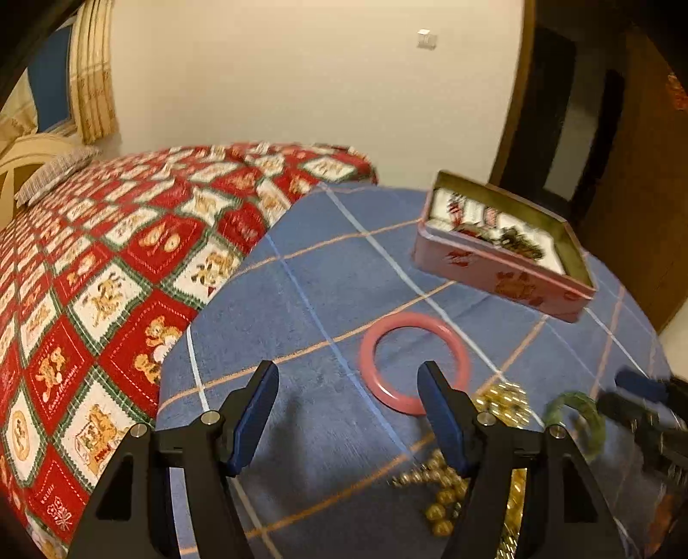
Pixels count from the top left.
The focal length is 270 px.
Operator: Checking: how far is the open pink tin at (501, 254) from the point at (183, 148) (inches)? Round it.
Robot: 33
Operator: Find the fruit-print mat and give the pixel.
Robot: Not found.
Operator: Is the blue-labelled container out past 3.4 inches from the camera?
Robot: No blue-labelled container visible.
